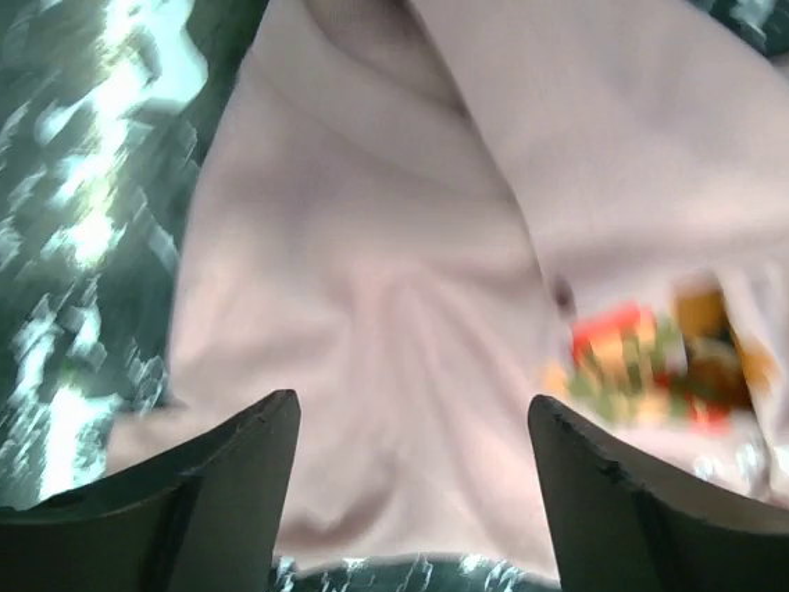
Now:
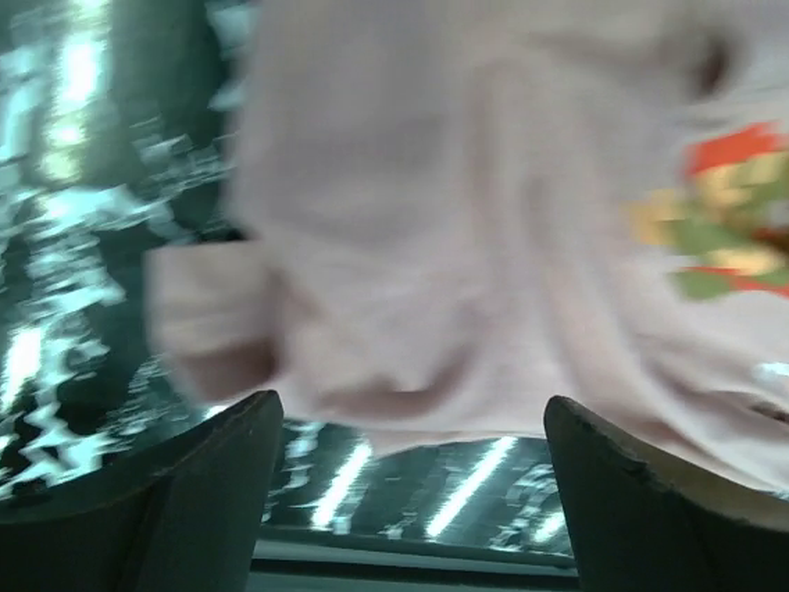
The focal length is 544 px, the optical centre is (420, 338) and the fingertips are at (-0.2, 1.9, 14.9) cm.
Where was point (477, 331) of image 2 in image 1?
[387, 479]
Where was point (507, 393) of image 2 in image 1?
[422, 520]
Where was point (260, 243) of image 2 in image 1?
[189, 412]
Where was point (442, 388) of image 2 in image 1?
[358, 521]
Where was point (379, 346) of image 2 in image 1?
[298, 491]
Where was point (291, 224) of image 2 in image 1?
[214, 397]
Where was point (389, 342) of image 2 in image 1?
[307, 488]
